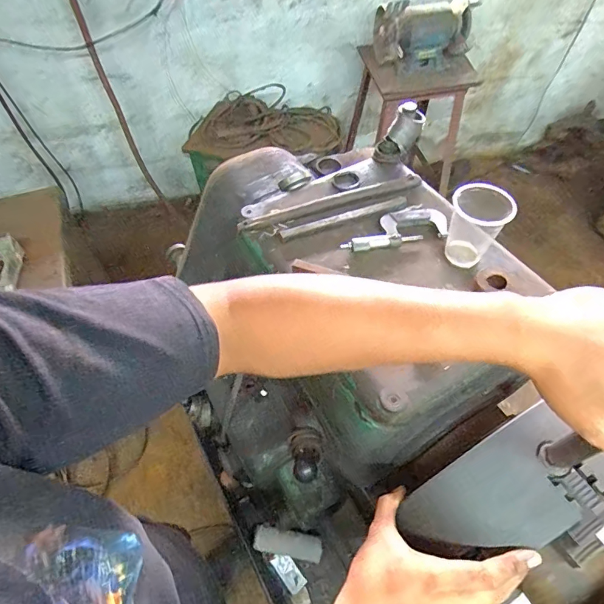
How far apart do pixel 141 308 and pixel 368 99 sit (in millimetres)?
1857

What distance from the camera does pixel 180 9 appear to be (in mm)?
1457

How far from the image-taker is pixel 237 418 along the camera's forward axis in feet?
2.583

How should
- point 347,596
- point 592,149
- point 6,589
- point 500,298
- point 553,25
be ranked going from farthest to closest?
point 592,149 > point 553,25 > point 347,596 > point 500,298 > point 6,589

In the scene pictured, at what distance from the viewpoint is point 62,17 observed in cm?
127.6

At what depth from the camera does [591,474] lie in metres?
0.374

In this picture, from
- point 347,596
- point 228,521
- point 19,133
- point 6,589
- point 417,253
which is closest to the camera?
point 6,589

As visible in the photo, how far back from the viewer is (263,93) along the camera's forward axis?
169.3 centimetres

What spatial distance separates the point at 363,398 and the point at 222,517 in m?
1.113

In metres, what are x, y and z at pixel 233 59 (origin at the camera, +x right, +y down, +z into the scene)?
(-0.282, -0.988, 1.706)

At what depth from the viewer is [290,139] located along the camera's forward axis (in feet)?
4.966

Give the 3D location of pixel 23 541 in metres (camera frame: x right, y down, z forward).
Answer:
(-0.142, 0.122, 0.209)

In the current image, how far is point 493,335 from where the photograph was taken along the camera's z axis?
0.960 ft

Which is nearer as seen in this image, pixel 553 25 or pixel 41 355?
pixel 41 355

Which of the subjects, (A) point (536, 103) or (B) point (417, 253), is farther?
(A) point (536, 103)

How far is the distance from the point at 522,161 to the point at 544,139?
0.452 feet

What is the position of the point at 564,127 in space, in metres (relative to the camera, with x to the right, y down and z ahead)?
(1.348, -0.893, 2.181)

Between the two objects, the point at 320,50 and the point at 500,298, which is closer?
the point at 500,298

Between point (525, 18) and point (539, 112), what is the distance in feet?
1.562

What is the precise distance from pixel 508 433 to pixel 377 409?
0.417 feet

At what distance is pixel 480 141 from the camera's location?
7.096 feet

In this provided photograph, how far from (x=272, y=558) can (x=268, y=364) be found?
75.8 cm

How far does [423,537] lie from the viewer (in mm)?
399
